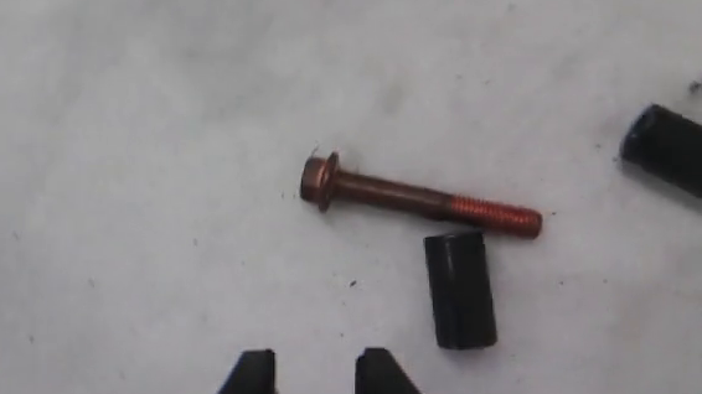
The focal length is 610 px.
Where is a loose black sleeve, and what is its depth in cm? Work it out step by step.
Pixel: (459, 289)
Opposite edges: (453, 233), (468, 348)
Span in the image = √((468 − 453)² + (348 − 233)²) = 116 px
Real span ≈ 3.4 cm
Depth = focal length × real span / span in the image = 610 × 3.4 / 116 = 17.9 cm
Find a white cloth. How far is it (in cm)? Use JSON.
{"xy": [96, 124], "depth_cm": 21.9}
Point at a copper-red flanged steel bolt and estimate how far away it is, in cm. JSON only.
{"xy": [417, 200], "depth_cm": 18.9}
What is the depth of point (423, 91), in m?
0.196
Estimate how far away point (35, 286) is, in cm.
22.1
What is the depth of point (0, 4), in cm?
23.0
